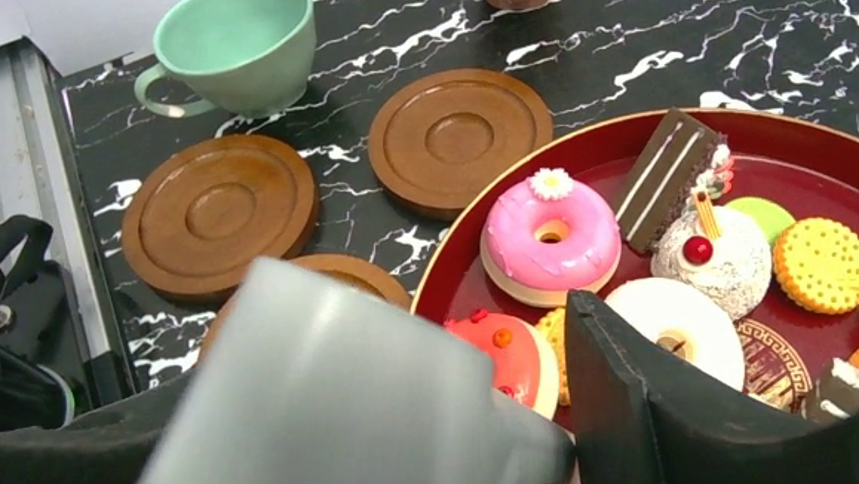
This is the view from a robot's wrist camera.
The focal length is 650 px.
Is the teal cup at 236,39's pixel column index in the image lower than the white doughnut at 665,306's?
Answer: yes
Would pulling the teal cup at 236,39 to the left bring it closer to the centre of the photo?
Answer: no
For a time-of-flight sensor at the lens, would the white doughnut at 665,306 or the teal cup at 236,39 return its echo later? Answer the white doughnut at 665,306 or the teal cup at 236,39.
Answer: the teal cup
